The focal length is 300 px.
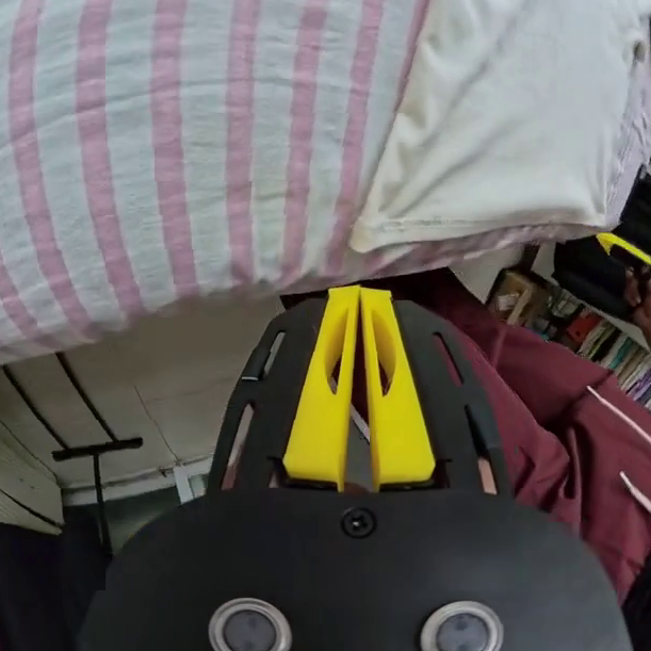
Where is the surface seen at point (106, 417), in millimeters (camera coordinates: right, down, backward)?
(-841, 371, -959)

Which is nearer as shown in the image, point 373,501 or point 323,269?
point 373,501

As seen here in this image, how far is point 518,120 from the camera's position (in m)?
0.204

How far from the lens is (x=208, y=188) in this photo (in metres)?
0.149

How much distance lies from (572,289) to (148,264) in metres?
1.876

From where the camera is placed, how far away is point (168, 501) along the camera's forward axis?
1.196m

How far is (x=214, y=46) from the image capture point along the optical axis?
10.1 cm

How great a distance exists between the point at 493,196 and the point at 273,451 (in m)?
0.296

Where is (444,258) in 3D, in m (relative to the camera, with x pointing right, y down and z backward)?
(0.134, -0.074, -0.313)

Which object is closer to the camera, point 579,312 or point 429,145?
point 429,145

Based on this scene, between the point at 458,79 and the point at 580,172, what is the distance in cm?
34.2

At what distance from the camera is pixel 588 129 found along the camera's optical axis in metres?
0.267

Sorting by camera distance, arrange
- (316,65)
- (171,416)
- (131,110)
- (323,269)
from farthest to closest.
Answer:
(171,416) → (323,269) → (316,65) → (131,110)

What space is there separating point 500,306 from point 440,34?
1995 millimetres

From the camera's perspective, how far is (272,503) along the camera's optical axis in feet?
0.178

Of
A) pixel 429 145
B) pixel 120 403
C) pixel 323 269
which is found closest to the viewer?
pixel 429 145

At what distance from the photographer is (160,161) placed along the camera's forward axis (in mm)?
126

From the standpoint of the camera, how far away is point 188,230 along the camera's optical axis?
0.520ft

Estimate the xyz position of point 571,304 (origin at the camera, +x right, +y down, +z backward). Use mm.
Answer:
(1719, -101, -1658)

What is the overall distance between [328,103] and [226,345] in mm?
979

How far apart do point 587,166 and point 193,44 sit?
0.548m

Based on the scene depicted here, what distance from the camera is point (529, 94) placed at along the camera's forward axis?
0.619 ft

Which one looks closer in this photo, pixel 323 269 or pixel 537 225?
pixel 323 269
